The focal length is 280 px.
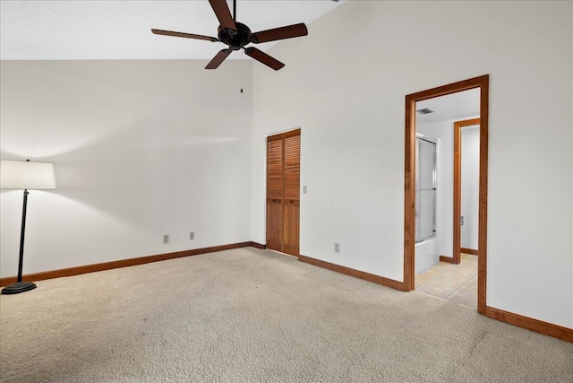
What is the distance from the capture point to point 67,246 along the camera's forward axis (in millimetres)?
3607

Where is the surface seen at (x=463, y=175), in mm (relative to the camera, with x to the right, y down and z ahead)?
(3322, -303, 5289)

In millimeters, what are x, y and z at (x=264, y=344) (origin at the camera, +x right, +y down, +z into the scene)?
(-159, 1109, 2039)

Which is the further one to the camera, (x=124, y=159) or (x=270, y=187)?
(x=270, y=187)

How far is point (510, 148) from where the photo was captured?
2.38 m

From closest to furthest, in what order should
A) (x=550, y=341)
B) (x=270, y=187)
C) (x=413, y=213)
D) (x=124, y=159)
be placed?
1. (x=550, y=341)
2. (x=413, y=213)
3. (x=124, y=159)
4. (x=270, y=187)

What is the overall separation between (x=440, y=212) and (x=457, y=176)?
25.0 inches

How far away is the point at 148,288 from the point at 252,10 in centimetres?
363

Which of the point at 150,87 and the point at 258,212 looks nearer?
the point at 150,87

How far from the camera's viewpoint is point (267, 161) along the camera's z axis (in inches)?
205

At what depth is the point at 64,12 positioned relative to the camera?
282cm

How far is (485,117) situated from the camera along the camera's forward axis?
2.50 metres

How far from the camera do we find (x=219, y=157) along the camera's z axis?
16.4 feet

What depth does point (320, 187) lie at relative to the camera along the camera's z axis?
4078 mm

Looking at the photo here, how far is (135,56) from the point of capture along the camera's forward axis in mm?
4008

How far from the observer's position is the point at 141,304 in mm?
2748

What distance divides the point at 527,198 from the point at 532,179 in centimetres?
16

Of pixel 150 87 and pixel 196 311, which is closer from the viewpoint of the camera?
pixel 196 311

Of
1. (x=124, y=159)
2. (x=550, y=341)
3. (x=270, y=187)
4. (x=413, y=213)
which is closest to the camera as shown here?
(x=550, y=341)

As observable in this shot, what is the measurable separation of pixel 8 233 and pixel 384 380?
4168mm

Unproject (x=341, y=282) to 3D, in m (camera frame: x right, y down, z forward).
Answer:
(0.66, 1.10, 3.39)

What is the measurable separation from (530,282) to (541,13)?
2148 millimetres

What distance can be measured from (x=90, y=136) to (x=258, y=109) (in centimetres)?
269
